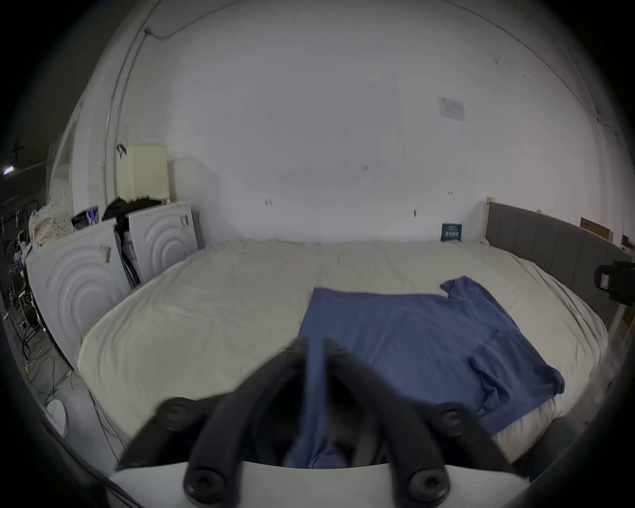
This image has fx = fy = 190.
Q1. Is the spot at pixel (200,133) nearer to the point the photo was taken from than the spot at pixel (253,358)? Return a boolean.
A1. False

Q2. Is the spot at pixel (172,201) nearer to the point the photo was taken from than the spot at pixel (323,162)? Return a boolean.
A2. False

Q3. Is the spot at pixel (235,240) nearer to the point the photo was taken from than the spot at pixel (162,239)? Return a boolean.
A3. False

